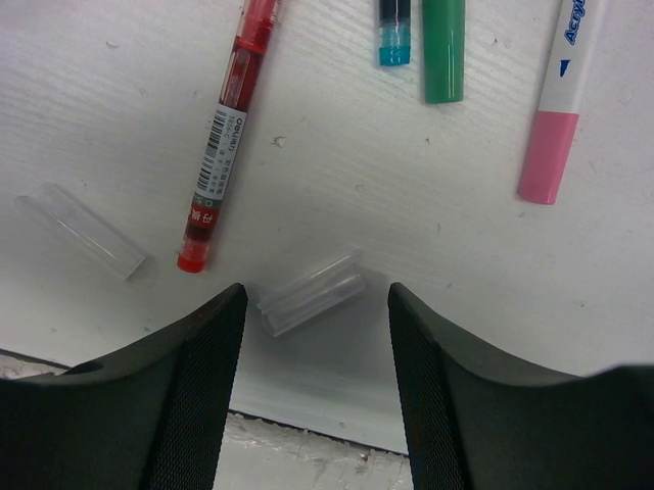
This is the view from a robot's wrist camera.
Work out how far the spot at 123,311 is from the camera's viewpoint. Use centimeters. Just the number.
15.2

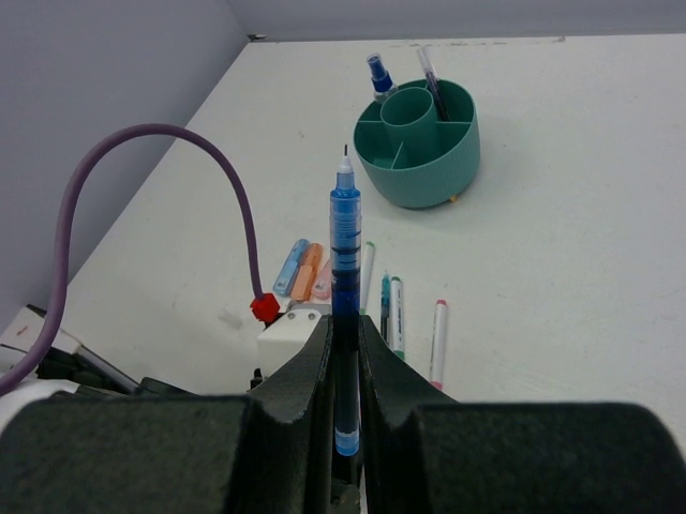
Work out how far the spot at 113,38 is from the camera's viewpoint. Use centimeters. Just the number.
74.5

